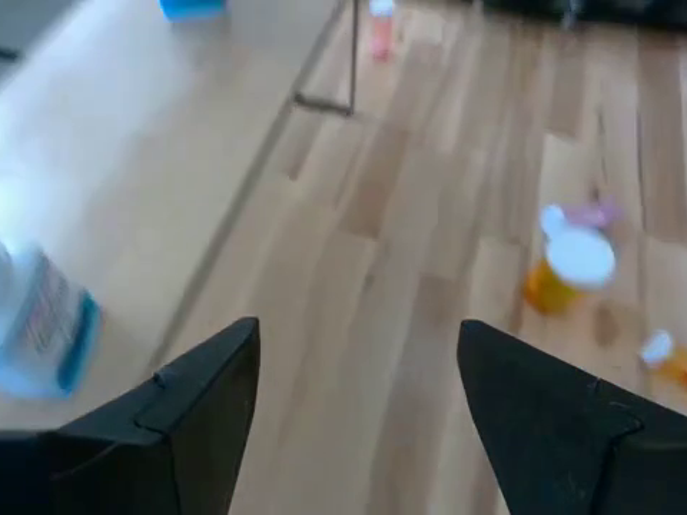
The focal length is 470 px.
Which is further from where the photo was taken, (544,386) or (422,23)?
(422,23)

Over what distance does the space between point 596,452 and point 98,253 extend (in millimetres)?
246

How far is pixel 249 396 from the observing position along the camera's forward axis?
9.3 cm

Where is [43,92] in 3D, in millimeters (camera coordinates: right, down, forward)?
(-203, -112, 304)

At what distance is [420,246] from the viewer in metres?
0.42

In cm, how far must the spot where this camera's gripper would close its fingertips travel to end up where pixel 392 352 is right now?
27.1

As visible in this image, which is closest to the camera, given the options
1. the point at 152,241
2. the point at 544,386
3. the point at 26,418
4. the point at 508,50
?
the point at 544,386

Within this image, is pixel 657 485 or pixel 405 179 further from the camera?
pixel 405 179

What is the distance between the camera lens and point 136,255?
0.796 ft

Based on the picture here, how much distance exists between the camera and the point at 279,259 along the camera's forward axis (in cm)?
41.3

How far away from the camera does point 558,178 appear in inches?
18.01

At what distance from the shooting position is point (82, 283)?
0.23 m

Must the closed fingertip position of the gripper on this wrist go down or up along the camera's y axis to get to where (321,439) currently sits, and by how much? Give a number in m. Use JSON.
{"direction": "down", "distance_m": 0.115}

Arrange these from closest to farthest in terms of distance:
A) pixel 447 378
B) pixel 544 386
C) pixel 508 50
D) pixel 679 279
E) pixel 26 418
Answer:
pixel 544 386
pixel 26 418
pixel 447 378
pixel 679 279
pixel 508 50

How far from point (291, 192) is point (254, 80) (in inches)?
5.93

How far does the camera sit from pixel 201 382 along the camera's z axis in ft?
0.23

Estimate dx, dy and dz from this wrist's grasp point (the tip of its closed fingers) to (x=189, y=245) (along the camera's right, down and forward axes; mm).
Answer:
(-89, -27, 136)

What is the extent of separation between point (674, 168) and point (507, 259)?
208mm

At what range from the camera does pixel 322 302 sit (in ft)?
1.29

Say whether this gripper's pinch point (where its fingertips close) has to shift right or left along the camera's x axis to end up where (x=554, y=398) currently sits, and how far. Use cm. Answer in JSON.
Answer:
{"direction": "right", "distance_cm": 2.6}

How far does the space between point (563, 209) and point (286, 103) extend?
0.28 m

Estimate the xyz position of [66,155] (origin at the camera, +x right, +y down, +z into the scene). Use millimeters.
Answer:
(-170, -63, 277)

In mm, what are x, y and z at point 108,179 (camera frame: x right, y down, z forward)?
(-139, -46, 268)

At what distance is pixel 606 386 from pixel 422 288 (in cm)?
32.7

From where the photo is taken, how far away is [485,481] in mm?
328

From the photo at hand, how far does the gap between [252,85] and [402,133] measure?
21.7 cm
